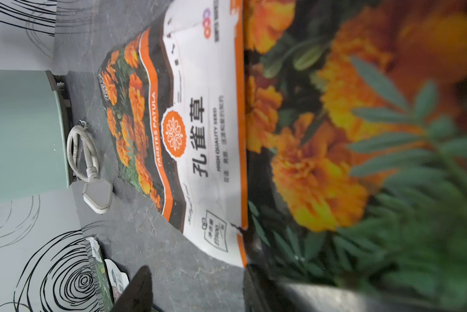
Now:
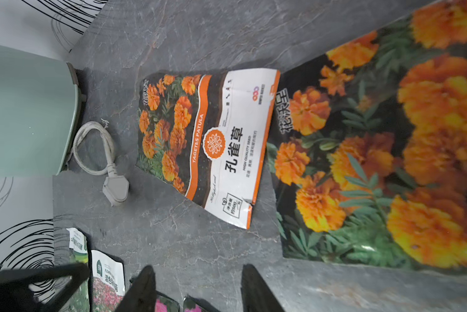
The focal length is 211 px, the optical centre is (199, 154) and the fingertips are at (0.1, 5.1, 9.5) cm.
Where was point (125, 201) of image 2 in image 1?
[111, 206]
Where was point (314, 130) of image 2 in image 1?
[278, 35]
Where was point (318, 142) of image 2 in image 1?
[290, 57]
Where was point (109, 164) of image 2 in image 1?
[88, 168]
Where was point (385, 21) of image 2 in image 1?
out of view
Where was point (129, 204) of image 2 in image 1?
[117, 208]
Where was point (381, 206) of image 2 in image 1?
[455, 161]
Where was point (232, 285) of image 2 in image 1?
[220, 309]
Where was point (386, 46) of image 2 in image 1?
out of view
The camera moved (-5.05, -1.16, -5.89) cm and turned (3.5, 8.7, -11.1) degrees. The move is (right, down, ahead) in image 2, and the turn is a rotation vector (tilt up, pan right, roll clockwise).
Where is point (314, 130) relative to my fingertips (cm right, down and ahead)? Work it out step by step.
In image 1: (278, 35)
Lens distortion: small
With the camera's turn undone = (278, 35) rotated by (-3.5, -8.7, 11.1) degrees = (260, 70)
Disparity in y = 70 - 130 = -60 px
Pixels from centre = 70 - 154 = -84 px
Depth = (focal length × move down - pixels from centre × move ahead) / disparity = (211 × (-1.16) - (-84) × (-5.89)) / (-60) = (-244.76 - 494.76) / (-60) = -739.52 / (-60) = 12.3 cm
Right of the camera = (x - centre x) × depth / focal length = (314 - 199) × 12.3 / 211 = 6.7 cm
Down from the camera = (y - centre y) × depth / focal length = (130 - 154) × 12.3 / 211 = -1.4 cm
Offset = (right, down, depth) - fingertips = (6.7, -1.4, 12.3) - (0.1, 5.1, 9.5) = (6.6, -6.5, 2.8) cm
Would the fingertips close on that exact spot? no
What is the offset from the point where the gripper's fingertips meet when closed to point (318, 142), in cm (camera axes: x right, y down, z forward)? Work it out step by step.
In image 1: (290, 57)
Lens distortion: small
With the camera's turn undone = (290, 57) rotated by (-3.5, -8.7, 11.1) degrees = (267, 92)
Disparity in x = 267 - 318 = -51 px
Pixels from centre = 267 - 199 = 68 px
Depth = (focal length × move right - pixels from centre × move ahead) / disparity = (211 × (-5.05) - 68 × (-5.89)) / (-51) = (-1065.55 - (-400.52)) / (-51) = -665.03 / (-51) = 13.0 cm
Right of the camera = (x - centre x) × depth / focal length = (318 - 199) × 13.0 / 211 = 7.3 cm
Down from the camera = (y - centre y) × depth / focal length = (142 - 154) × 13.0 / 211 = -0.7 cm
Offset = (right, down, depth) - fingertips = (7.3, -0.7, 13.0) - (0.1, 5.1, 9.5) = (7.2, -5.8, 3.5) cm
Would the fingertips close on that exact spot? no
